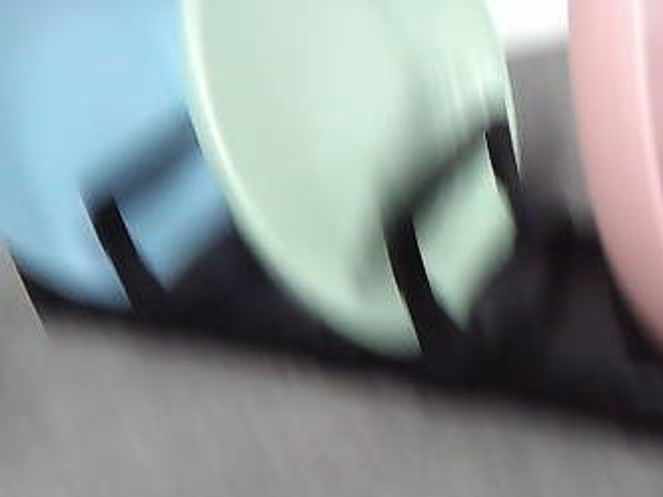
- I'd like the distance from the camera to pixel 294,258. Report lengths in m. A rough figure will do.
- About 0.32 m
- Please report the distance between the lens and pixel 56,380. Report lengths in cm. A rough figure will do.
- About 39 cm
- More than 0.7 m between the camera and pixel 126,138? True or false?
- False
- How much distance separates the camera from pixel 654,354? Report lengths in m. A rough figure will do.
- About 0.32 m
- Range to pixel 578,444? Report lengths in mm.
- About 303 mm
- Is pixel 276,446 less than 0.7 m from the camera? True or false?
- True
